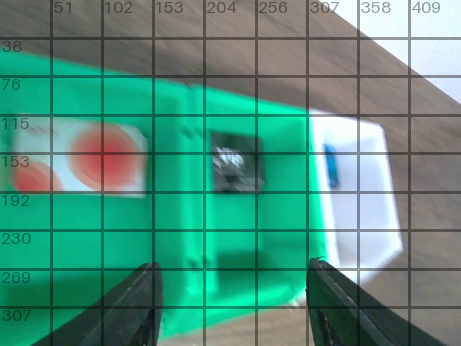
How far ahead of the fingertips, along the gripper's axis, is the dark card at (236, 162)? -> Around 7.4 inches to go.
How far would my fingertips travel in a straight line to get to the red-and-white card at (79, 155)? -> I'd put it at 6.9 inches.
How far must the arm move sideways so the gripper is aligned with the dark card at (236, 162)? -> 0.1 inches to the right, approximately.
